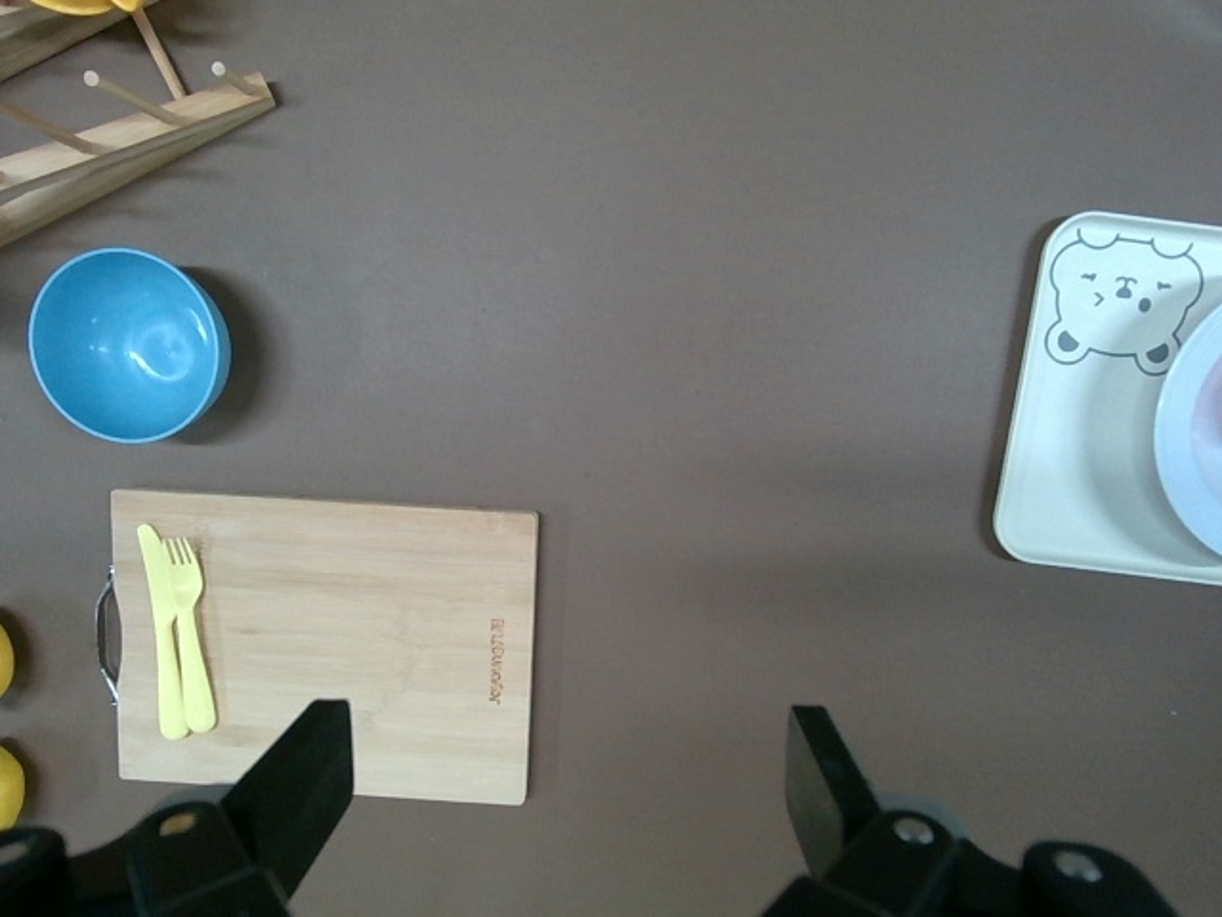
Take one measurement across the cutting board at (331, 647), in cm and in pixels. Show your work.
Physical size ≈ 32.7 cm
Opposite edges: (120, 635), (532, 659)
Apparent size = √((532 − 120)² + (659 − 635)²) = 413 px
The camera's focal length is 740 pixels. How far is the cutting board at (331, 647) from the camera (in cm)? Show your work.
Depth = focal length × physical size ÷ apparent size = 740 × 32.7 ÷ 413 = 58.6 cm
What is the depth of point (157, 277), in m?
0.527
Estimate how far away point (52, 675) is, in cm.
59.7
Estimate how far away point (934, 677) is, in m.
0.593
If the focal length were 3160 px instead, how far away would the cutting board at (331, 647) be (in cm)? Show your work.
Depth = focal length × physical size ÷ apparent size = 3160 × 32.7 ÷ 413 = 250.2 cm
